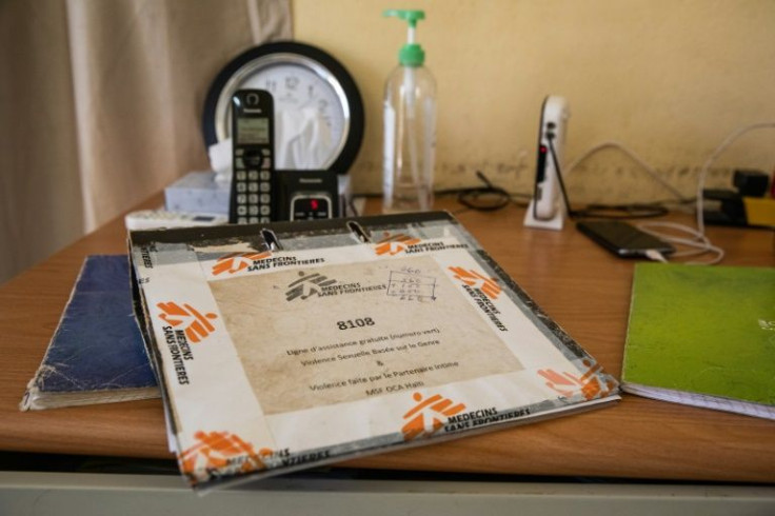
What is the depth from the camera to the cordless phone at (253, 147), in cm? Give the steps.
Edge pixels: (253, 89), (250, 224)
Actual span across the view ≈ 16.1 cm
Span in pixels = √((253 − 250)² + (224 − 89)²) = 135 px
Focal length ≈ 630 px
Distance = focal length × actual span ÷ span in pixels = 630 × 16.1 ÷ 135 = 75.1 cm
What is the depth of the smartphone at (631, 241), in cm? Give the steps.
Edge pixels: (576, 223), (675, 251)
Actual span across the view ≈ 13.6 cm
Span in pixels = √((675 − 576)² + (251 − 223)²) = 103 px
Distance = focal length × actual span ÷ span in pixels = 630 × 13.6 ÷ 103 = 83.2 cm
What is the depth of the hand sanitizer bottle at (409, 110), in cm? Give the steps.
Edge pixels: (411, 10), (409, 211)
Actual span across the view ≈ 30.1 cm
Span in pixels = √((411 − 409)² + (211 − 10)²) = 201 px
Distance = focal length × actual span ÷ span in pixels = 630 × 30.1 ÷ 201 = 94.3 cm
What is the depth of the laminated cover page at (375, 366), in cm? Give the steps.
Edge pixels: (178, 466), (614, 377)
Actual span across the view ≈ 34.2 cm
Span in pixels = √((614 − 178)² + (466 − 377)²) = 445 px
Distance = focal length × actual span ÷ span in pixels = 630 × 34.2 ÷ 445 = 48.4 cm
